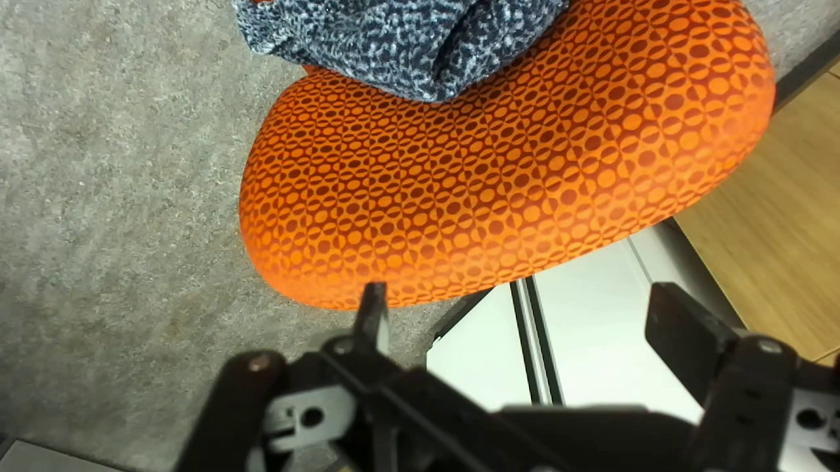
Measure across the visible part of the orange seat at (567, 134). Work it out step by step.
Actual size ~ 46.5 cm
Edges: (241, 222), (773, 79)
Size in pixels = sqrt((773 - 241)**2 + (222 - 79)**2) = 551 px
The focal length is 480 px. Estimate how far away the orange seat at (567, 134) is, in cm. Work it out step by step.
Distance from the camera = focal length * actual size / size in pixels = 480 * 46.5 / 551 = 40.5 cm
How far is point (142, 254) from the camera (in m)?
1.728
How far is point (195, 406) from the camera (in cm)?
231.2
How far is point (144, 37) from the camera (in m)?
1.248
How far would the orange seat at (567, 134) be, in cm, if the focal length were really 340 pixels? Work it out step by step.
Distance from the camera = focal length * actual size / size in pixels = 340 * 46.5 / 551 = 28.7 cm
